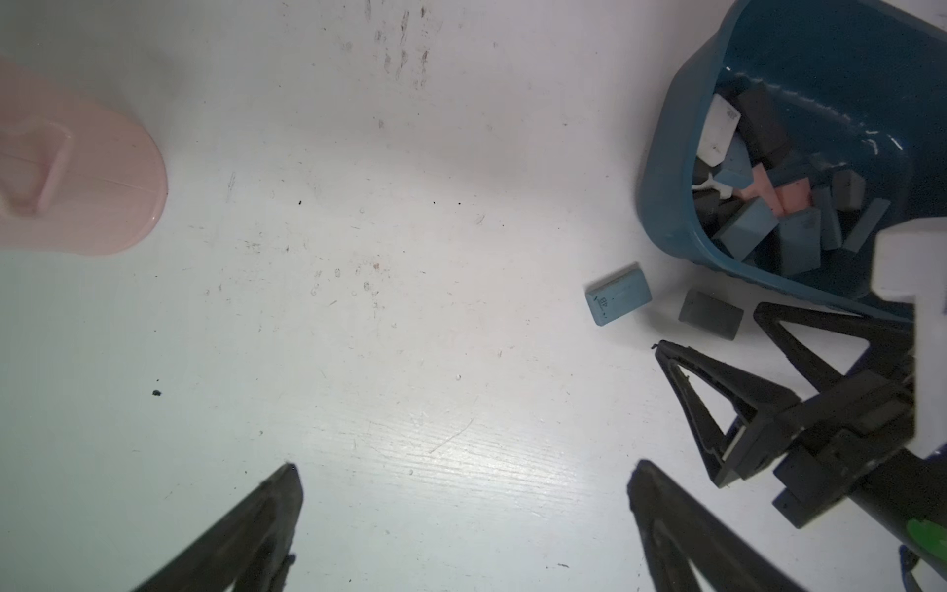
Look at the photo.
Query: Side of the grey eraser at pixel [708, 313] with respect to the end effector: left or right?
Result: Right.
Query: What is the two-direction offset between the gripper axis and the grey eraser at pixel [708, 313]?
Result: Right by 7.4 in; down by 1.7 in.
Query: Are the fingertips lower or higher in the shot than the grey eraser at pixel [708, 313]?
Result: Lower.
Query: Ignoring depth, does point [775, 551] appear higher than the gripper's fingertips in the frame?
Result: No.
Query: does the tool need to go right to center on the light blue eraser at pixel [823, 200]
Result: Yes.
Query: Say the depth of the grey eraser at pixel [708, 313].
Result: About 10.2 in.
